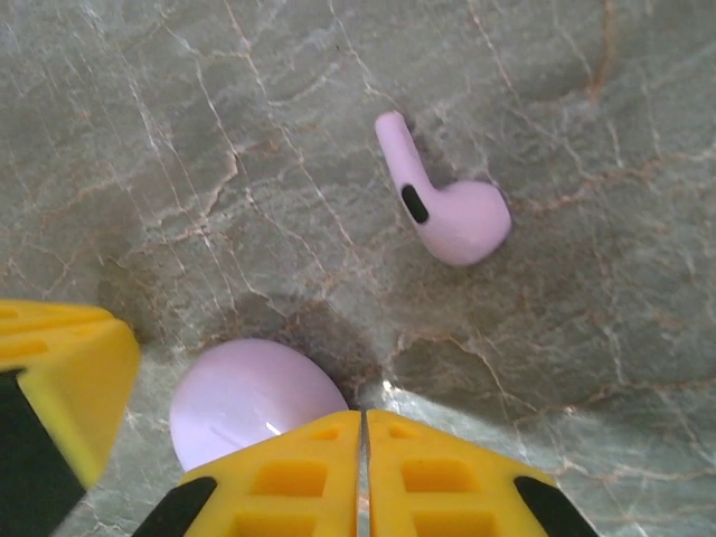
What's nearer the camera in this picture, the spot at (539, 67) or the spot at (256, 68)? Reply in plain English.
In the comparison between the spot at (539, 67) and the spot at (256, 68), the closer to the camera is the spot at (539, 67).

Guess how far the lavender charging case @ (255, 401) is from the lens. [inches] Reply in plain English.
The camera is separated from the lavender charging case @ (255, 401) by 3.8 inches.

From the lavender charging case @ (255, 401), how far is the spot at (256, 68), in inches? Reply in plain English.
From the lavender charging case @ (255, 401) to the spot at (256, 68) it is 2.9 inches.

Less than 2.4 inches between the lens and the marble tabletop @ (169, 134)?
No.

Depth to the spot at (170, 340), please. [inches] Reply in plain English.
Seen from the camera, the spot at (170, 340) lies at a depth of 5.1 inches.

Which would the camera see as farther away: the spot at (107, 389) or the spot at (675, 103)? Reply in plain English.
For the spot at (107, 389) versus the spot at (675, 103), the deeper object is the spot at (107, 389).

i need the depth for the spot at (257, 425)
[inches] Reply in plain English.
Looking through the camera, the spot at (257, 425) is about 3.8 inches away.

I want to know how far the spot at (91, 52) is from the camera. [inches] Reply in plain English.
The estimated depth of the spot at (91, 52) from the camera is 4.4 inches.

